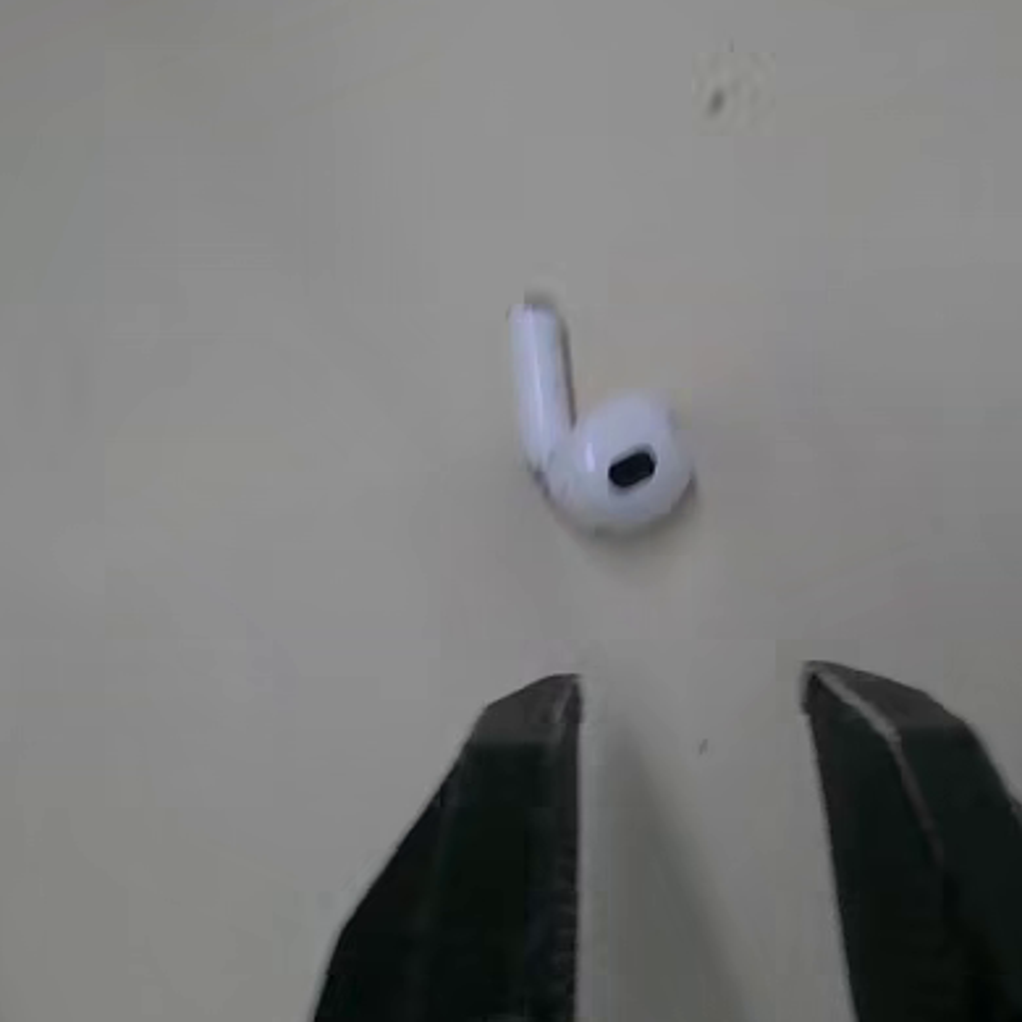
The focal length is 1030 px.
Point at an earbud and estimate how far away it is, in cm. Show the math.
Location: (604, 441)
Endpoints: (518, 305), (651, 526)
Apparent size = √((651 - 518)² + (526 - 305)²) = 258 px
Real size ≈ 3.3 cm
Distance = focal length · real size / apparent size = 1030 · 3.3 / 258 = 13.2 cm
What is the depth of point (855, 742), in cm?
8.3
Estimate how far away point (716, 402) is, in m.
0.13
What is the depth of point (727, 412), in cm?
12.8
